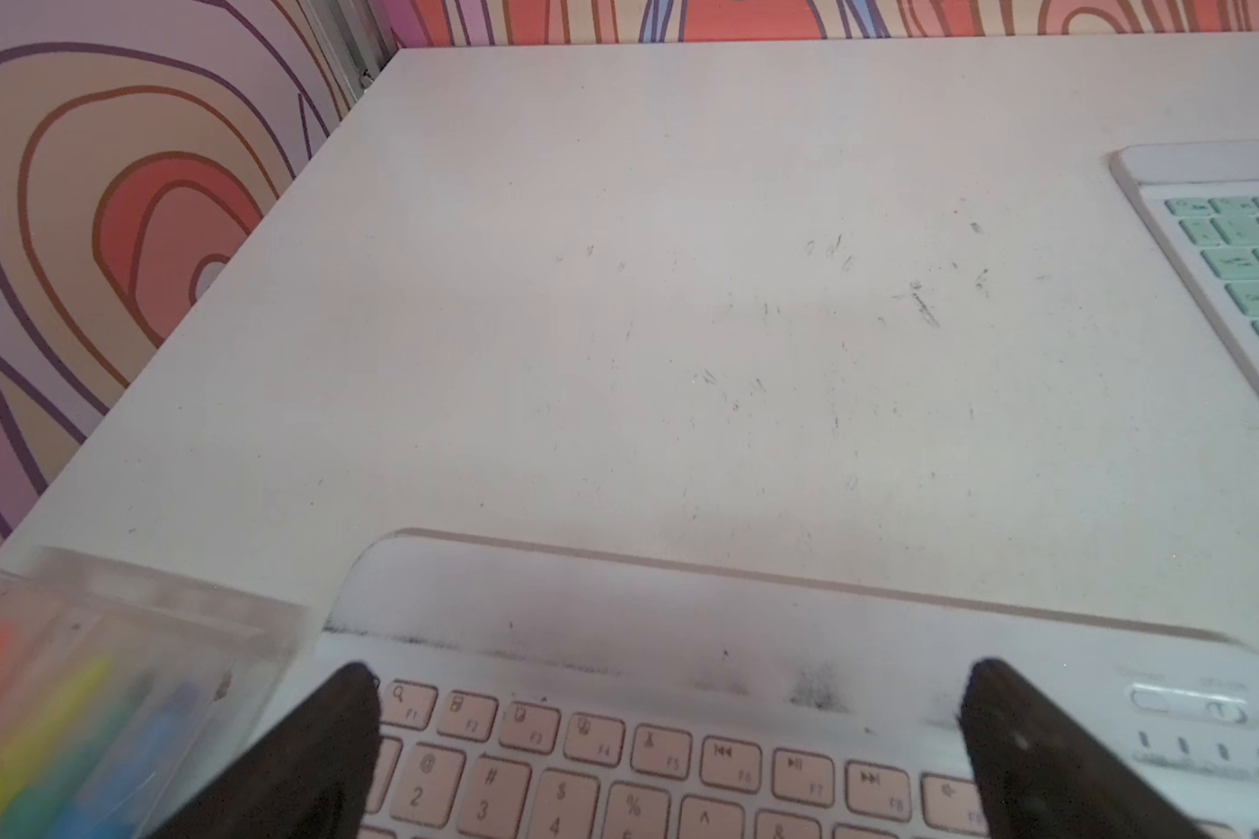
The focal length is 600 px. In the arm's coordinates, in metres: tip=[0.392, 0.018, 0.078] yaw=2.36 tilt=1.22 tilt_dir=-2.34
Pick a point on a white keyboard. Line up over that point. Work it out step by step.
White keyboard: at (662, 735)
Spot straight below the gripper: (682, 782)
Error right in the picture ≈ -0.005 m
Error up in the picture ≈ 0.009 m
Picture right, in the arm's axes = (cos(yaw), sin(yaw)) = (cos(2.36), sin(2.36)) = (-0.710, 0.704)
Picture up, in the arm's axes = (-sin(yaw), cos(yaw)) = (-0.704, -0.710)
Move = error right · picture right + error up · picture up = -0.005 · (-0.710, 0.704) + 0.009 · (-0.704, -0.710) = (-0.003, -0.010) m
Goal = tip + move = (0.392, 0.018) + (-0.003, -0.010) = (0.389, 0.008) m
Length of the move = √((-0.003)² + (-0.010)²) = 0.010 m
Lined up before the move (within 0.02 m)? 0.010 < 0.02, so yes
